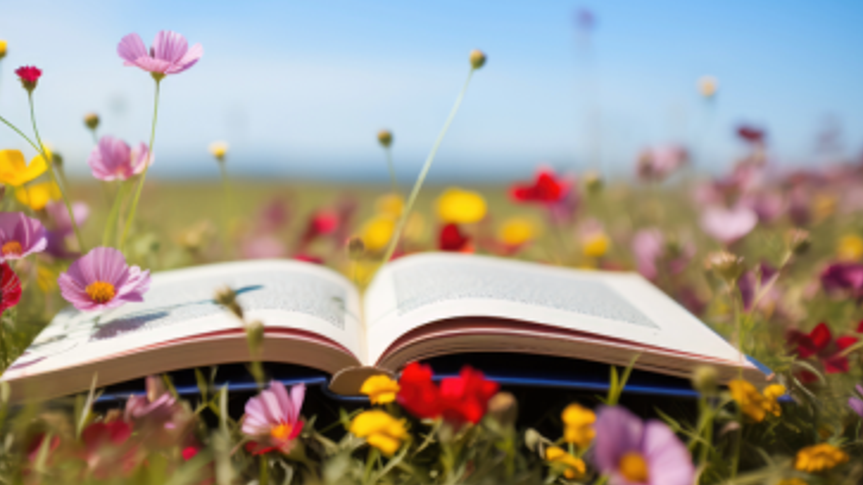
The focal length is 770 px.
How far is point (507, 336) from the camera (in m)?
0.298
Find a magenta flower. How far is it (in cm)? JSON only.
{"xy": [103, 281], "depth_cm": 32.7}
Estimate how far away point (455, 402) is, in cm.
25.1
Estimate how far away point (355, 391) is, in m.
0.303
